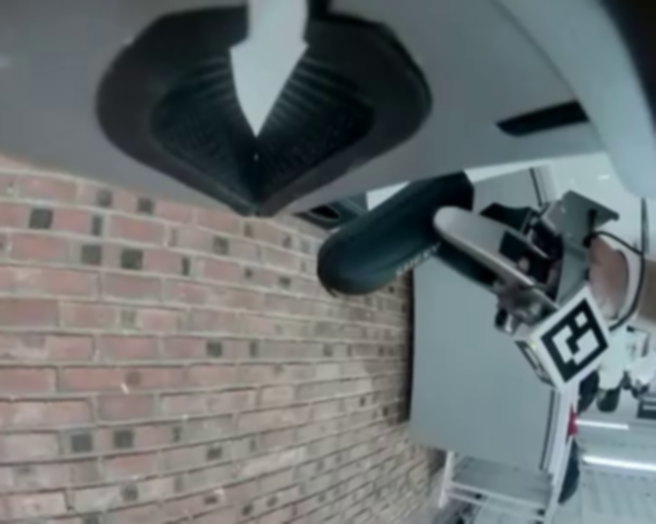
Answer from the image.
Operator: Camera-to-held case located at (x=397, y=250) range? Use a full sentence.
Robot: The estimated depth of the held case located at (x=397, y=250) from the camera is 24.7 cm.
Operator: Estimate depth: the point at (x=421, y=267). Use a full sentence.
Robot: The point at (x=421, y=267) has a depth from the camera of 113.4 cm.
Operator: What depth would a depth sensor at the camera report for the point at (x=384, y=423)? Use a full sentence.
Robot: Looking through the camera, the point at (x=384, y=423) is about 95.1 cm away.
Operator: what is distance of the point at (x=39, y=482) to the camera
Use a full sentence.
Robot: The camera is separated from the point at (x=39, y=482) by 19.1 cm.
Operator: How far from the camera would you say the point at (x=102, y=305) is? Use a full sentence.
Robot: The camera sees the point at (x=102, y=305) at a depth of 38.5 cm.
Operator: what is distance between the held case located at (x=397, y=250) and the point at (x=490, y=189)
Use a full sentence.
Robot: The distance from the held case located at (x=397, y=250) to the point at (x=490, y=189) is 104.4 cm.
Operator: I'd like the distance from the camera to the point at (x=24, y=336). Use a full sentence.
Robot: The point at (x=24, y=336) has a depth from the camera of 26.8 cm.
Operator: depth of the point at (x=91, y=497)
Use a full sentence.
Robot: The distance between the lens and the point at (x=91, y=497) is 24.6 cm.
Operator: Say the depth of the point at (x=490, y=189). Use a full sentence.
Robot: From where the picture was taken, the point at (x=490, y=189) is about 107.3 cm away.
